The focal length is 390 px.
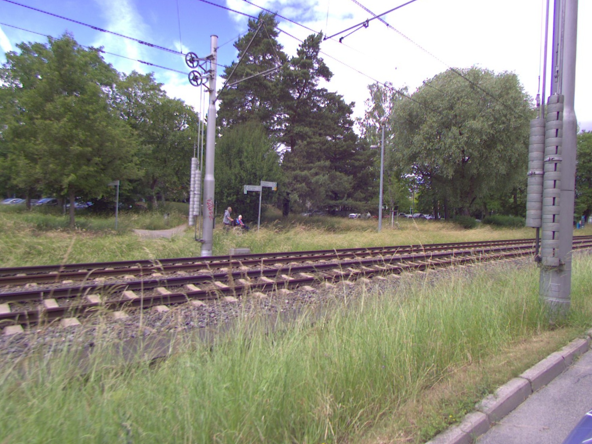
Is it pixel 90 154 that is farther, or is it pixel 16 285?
pixel 90 154

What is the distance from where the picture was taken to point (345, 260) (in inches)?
524

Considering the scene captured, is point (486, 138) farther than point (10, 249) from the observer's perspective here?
Yes

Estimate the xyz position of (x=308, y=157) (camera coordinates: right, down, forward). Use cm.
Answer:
(95, -488, 3095)

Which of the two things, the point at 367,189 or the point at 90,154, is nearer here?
the point at 90,154

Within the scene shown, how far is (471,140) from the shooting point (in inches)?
1513

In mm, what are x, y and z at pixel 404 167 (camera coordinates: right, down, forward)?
(12995, -6254, 47459)

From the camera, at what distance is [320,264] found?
11156mm

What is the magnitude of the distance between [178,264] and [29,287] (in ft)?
11.5

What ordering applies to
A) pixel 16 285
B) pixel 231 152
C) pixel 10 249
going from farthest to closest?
pixel 231 152, pixel 10 249, pixel 16 285

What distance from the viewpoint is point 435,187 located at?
52558mm

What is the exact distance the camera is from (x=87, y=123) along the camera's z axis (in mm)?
18448

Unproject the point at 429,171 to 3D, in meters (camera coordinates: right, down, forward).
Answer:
(15.61, -5.65, 46.45)

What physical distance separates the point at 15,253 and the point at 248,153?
16935 millimetres

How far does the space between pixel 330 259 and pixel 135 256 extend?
266 inches

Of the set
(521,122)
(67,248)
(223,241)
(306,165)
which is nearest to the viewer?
(67,248)

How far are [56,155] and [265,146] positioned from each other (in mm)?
12596

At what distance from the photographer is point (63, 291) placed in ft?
22.3

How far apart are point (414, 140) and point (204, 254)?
31.2 meters

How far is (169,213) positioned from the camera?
30.3 meters

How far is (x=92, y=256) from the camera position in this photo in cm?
1221

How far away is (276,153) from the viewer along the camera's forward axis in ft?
88.8

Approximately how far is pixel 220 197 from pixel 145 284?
20832mm
